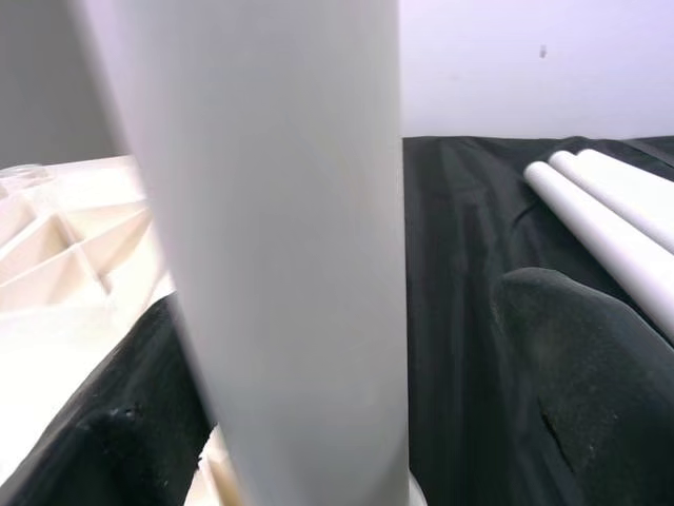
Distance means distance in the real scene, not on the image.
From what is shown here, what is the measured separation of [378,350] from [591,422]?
3.3 cm

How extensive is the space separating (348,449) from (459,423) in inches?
7.61

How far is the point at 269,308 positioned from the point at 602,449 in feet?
0.173

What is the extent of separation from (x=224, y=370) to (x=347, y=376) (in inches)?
0.76

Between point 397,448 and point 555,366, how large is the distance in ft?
0.106

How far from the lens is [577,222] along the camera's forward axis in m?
0.385

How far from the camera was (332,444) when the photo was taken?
0.071m

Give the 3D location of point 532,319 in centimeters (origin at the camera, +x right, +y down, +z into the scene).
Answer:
(3.8, 1.4, 8.3)

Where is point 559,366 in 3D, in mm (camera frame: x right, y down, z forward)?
(38, 20, 72)

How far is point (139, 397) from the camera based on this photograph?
0.198 feet

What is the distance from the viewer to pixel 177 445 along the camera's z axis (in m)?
0.066

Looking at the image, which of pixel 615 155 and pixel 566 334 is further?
pixel 615 155

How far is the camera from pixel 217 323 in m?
0.065

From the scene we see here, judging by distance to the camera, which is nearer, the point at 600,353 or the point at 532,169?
the point at 600,353

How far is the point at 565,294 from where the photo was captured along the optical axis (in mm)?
76

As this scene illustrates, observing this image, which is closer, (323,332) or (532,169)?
(323,332)

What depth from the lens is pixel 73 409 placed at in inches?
2.32

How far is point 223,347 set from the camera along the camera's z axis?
0.066 metres

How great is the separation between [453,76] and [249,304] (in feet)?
1.743

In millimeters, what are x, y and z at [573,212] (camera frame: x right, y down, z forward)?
(217, -32, 394)

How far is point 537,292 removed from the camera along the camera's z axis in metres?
0.083
